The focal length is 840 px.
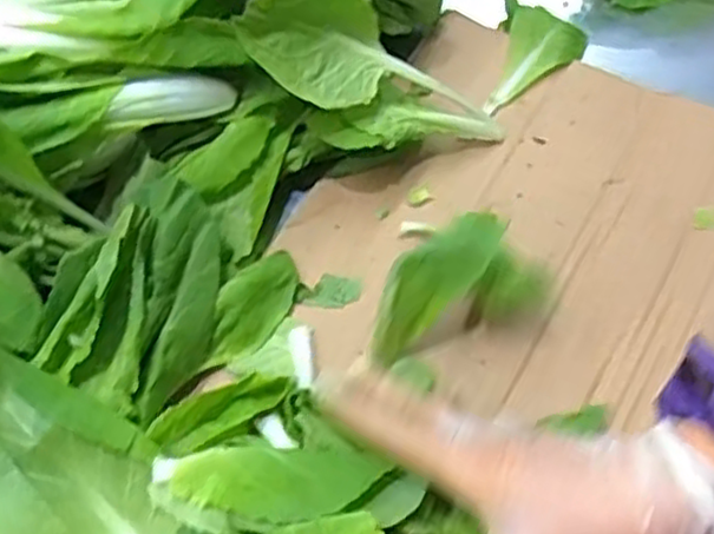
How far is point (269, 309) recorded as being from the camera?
0.465 metres

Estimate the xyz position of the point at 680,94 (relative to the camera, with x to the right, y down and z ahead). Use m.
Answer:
(0.205, -0.109, 0.535)

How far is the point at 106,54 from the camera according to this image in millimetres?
434

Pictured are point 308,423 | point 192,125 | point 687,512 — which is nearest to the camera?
point 687,512

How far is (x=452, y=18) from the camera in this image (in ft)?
1.825

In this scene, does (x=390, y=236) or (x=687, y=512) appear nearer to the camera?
(x=687, y=512)

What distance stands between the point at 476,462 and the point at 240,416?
0.126 meters

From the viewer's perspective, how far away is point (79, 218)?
1.502 feet

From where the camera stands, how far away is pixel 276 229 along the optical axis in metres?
0.501

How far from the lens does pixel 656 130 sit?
1.673 ft

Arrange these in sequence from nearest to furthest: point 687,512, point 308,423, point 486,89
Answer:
point 687,512 → point 308,423 → point 486,89

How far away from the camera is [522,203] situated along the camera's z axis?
0.499 meters

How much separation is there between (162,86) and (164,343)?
0.137m

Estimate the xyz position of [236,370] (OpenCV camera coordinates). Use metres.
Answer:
(-0.065, 0.056, 0.452)

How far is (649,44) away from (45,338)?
1.363 feet

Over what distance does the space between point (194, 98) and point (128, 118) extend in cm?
3.8

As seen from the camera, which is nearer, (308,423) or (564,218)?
(308,423)

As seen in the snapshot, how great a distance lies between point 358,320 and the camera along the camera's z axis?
0.467 m

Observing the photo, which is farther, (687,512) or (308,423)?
(308,423)

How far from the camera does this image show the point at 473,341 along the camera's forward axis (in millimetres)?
459

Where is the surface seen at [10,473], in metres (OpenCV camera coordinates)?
(-0.160, 0.095, 0.385)

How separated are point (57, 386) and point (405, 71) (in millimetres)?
254

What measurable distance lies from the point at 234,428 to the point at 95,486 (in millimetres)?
70
